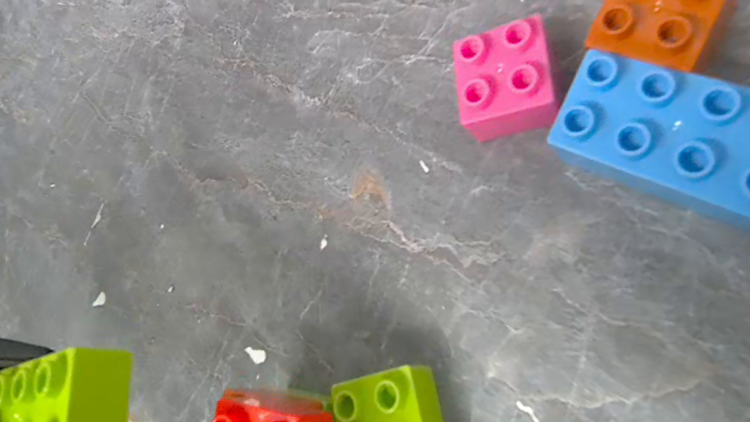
Q1. Does the pink brick at <504, 67> measure less than 1 centimeter from side to side?
A1. no

Q2. So how far away from us is the orange brick at <662, 14> in this picture? Use a full sentence.
A2. The range from the camera to the orange brick at <662, 14> is 17.1 centimeters.

Q3. Which is further into the scene, the longer blue brick at <719, 144> or the pink brick at <504, 67>? Use a full sentence.
A3. For the longer blue brick at <719, 144> versus the pink brick at <504, 67>, the deeper object is the pink brick.

